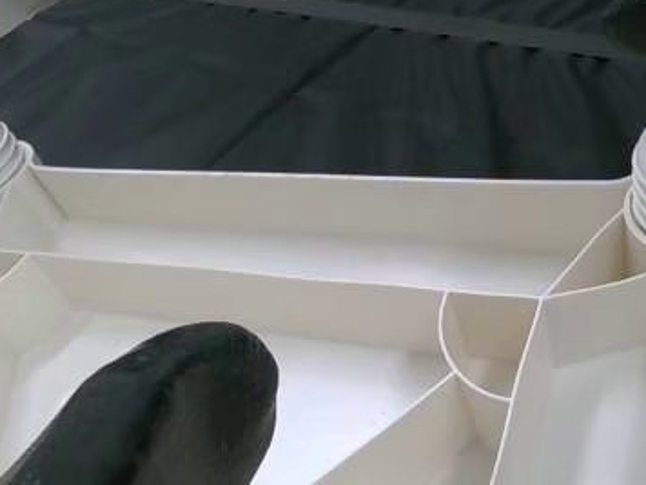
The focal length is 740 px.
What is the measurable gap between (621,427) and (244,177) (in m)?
0.172

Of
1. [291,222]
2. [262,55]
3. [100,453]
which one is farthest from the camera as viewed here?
[262,55]

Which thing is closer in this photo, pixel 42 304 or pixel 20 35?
pixel 42 304

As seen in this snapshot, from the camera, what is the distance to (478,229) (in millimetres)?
256

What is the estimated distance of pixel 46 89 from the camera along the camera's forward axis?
0.571 metres

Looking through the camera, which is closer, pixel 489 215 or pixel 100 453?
pixel 100 453

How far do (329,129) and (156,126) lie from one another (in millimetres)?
127

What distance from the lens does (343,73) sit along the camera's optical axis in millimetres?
431

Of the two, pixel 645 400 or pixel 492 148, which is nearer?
pixel 645 400

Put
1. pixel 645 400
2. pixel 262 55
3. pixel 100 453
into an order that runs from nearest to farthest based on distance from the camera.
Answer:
pixel 100 453 → pixel 645 400 → pixel 262 55

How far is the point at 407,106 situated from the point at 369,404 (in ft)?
0.634

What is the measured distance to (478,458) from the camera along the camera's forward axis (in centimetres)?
20.2

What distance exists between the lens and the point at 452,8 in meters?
0.437

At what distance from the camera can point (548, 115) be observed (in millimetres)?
323

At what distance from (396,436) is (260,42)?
356 mm

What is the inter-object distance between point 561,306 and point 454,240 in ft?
0.245

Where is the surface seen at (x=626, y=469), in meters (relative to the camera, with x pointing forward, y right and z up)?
(0.177, 0.078, -0.058)

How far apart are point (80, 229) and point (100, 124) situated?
0.150 m

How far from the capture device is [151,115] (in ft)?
1.568

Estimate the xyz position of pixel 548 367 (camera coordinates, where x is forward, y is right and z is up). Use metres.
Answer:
(0.200, 0.064, -0.035)

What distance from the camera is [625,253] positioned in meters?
0.216

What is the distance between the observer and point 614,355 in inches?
7.89

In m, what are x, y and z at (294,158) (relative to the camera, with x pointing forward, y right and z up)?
(0.381, -0.013, 0.042)
